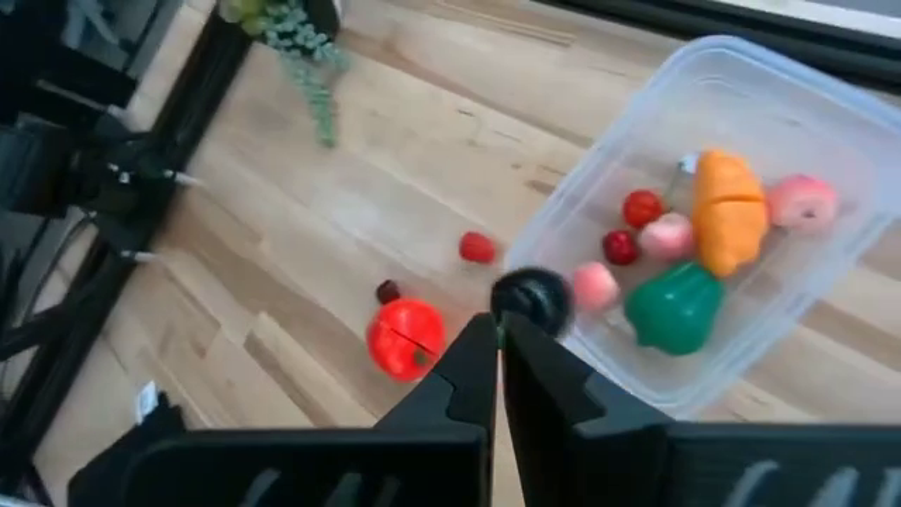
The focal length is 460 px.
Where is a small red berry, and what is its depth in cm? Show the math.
Pixel: (476, 247)
Edge pixels: (459, 247), (494, 247)
Apparent size = 494 - 459 = 35 px
Physical size ~ 2.7 cm
Distance = focal length * physical size / apparent size = 460 * 2.7 / 35 = 35.5 cm
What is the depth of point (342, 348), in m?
0.40
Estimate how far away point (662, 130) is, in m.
0.32
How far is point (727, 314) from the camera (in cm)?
28.1
